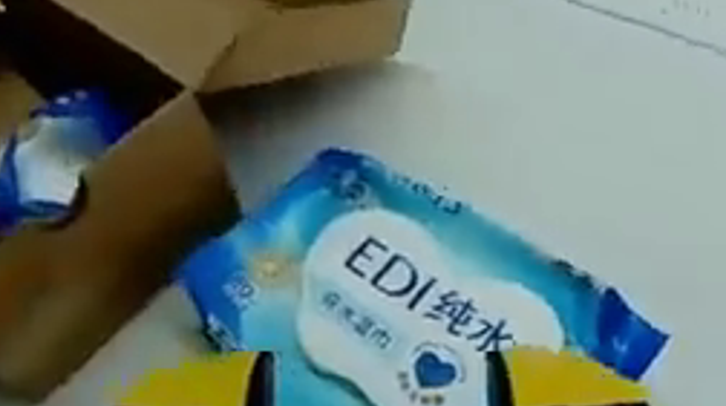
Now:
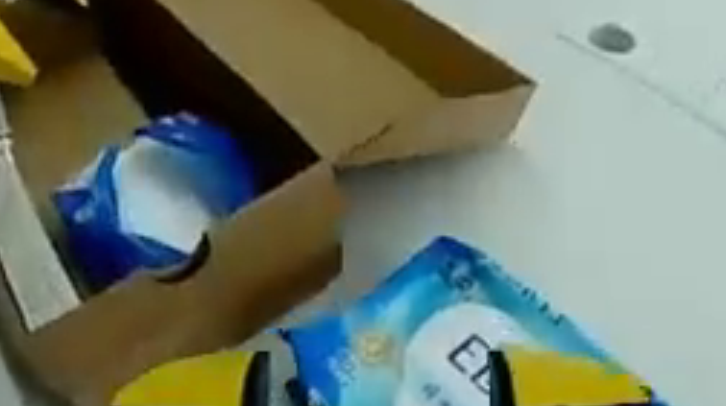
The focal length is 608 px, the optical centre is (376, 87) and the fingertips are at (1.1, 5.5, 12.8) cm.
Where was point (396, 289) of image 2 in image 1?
[284, 206]
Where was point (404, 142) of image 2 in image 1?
[264, 62]
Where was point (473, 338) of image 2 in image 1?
[369, 241]
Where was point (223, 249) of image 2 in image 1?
[100, 189]
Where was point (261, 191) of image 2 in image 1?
[129, 129]
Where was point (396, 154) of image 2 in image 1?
[263, 77]
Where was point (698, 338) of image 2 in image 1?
[619, 211]
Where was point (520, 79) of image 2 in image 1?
out of view
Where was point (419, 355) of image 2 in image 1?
[316, 267]
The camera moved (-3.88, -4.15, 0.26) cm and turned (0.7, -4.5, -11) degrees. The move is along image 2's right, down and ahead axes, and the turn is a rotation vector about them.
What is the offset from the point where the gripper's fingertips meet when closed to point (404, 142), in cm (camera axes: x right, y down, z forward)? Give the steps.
Match in image 1: (264, 62)
Lens distortion: small
Without the rotation = (264, 62) rotated by (-0.7, 4.5, 11) degrees = (319, 53)
Disparity in y = 53 - 142 = -89 px
Pixels from centre = 53 - 87 = -34 px
Depth = (focal length * move down - pixels from centre * move ahead) / disparity = (608 * (-4.15) - (-34) * 0.26) / (-89) = (-2523.2 - (-8.84)) / (-89) = -2514.36 / (-89) = 28.3 cm
Right of the camera = (x - centre x) * depth / focal length = (404 - 376) * 28.3 / 608 = 1.3 cm
Down from the camera = (y - centre y) * depth / focal length = (142 - 87) * 28.3 / 608 = 2.6 cm
Offset = (right, down, depth) - fingertips = (1.3, 2.6, 28.3) - (1.1, 5.5, 12.8) = (0.2, -2.9, 15.5) cm
Between the fingers? no
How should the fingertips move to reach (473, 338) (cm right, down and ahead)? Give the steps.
Match in image 1: (369, 241)
Lens distortion: too large to triangulate
Estimated depth: about 24.4 cm
Right of the camera: about 4.2 cm
Down from the camera: about 10.8 cm
Offset = (right, down, depth) - fingertips = (4.2, 10.8, 24.4) - (1.1, 5.5, 12.8) = (3.1, 5.3, 11.6) cm
Between the fingers? no
